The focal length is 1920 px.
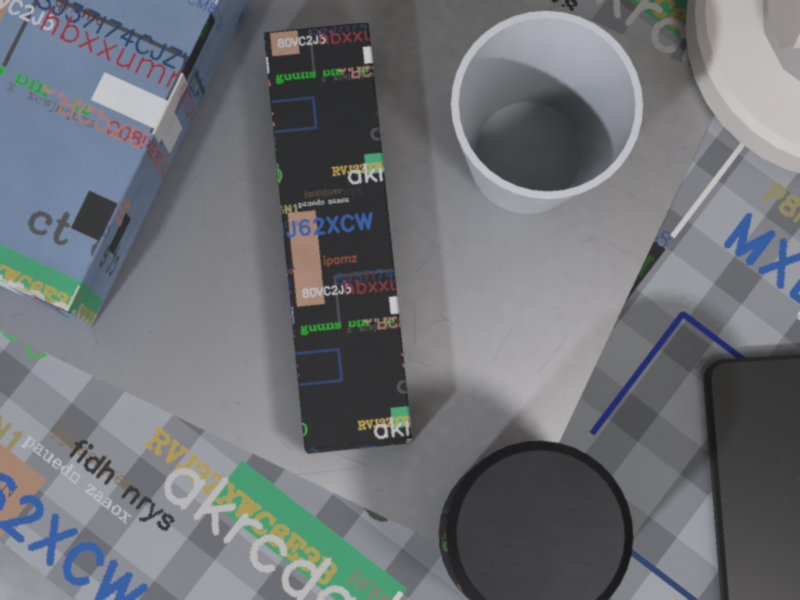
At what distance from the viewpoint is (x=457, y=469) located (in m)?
0.87

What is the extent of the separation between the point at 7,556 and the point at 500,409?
75.3 cm

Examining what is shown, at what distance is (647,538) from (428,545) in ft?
0.32

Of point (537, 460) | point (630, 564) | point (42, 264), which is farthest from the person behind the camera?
point (630, 564)

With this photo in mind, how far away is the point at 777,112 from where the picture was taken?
0.85m

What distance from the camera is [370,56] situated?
0.85 metres

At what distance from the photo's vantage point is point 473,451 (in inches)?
34.19

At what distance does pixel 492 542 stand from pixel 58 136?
25.3 cm

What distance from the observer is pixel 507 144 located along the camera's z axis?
882mm

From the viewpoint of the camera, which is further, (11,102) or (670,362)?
(670,362)

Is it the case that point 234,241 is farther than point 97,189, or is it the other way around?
point 234,241

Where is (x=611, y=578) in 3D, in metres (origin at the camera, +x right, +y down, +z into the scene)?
(0.083, 0.109, 0.753)

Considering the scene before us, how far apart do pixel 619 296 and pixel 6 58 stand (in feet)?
0.96

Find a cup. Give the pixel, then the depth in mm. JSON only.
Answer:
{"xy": [545, 109], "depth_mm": 884}

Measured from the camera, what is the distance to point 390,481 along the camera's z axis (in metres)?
0.87

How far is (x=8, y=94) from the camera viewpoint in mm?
819

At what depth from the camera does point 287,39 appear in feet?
2.79

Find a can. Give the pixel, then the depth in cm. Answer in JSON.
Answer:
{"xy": [536, 526], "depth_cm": 75.5}

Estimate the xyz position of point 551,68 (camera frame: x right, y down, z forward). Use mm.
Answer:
(66, -101, 840)
